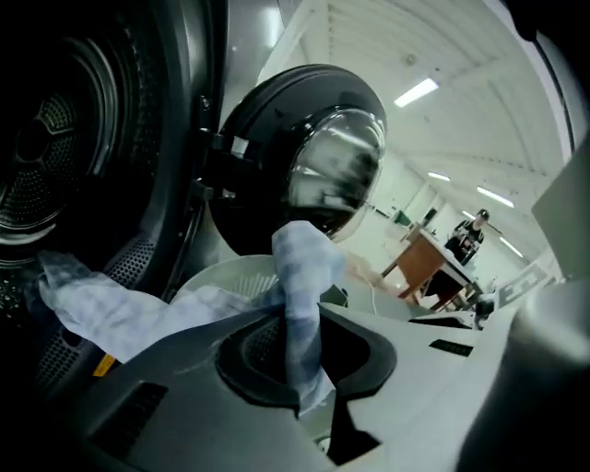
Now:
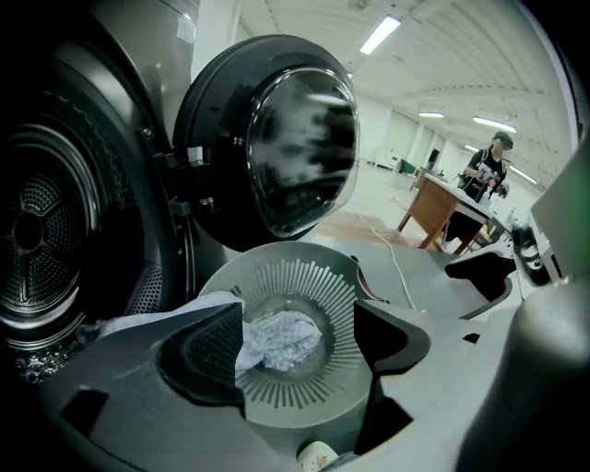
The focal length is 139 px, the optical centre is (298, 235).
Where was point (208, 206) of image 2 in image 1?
[228, 199]
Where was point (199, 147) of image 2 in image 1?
[246, 141]
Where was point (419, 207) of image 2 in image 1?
[407, 259]
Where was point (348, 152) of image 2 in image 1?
[363, 192]
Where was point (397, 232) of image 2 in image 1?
[381, 277]
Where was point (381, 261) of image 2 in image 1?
[361, 301]
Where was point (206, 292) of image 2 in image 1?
[192, 285]
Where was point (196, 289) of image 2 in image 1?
[182, 278]
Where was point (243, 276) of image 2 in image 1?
[232, 279]
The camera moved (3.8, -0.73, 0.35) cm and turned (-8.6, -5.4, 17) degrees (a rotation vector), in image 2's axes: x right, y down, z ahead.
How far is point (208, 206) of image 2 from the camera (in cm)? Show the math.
Match in image 1: (228, 199)
Lens distortion: too large to triangulate
Depth ~ 18.2 cm
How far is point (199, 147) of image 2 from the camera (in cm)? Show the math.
Match in image 1: (246, 141)
Lens distortion: too large to triangulate
Depth ~ 12.9 cm
